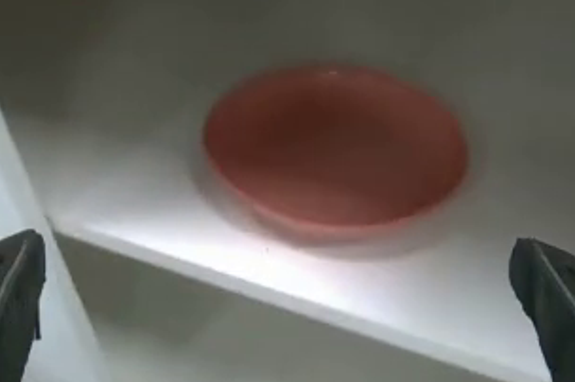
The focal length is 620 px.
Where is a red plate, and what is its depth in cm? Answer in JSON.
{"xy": [339, 142], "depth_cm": 41.7}
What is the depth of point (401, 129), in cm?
40.3
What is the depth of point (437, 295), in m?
0.358
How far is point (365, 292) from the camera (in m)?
0.359
